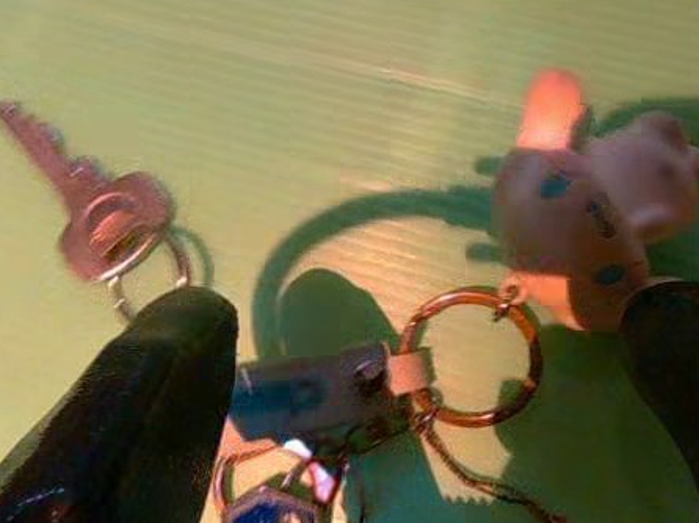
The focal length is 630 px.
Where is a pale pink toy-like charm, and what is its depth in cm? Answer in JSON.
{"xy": [580, 205], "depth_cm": 10.6}
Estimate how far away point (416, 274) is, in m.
0.12
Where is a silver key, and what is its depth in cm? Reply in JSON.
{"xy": [119, 216], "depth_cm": 13.6}
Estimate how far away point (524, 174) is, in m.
0.11
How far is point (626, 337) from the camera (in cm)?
9.9
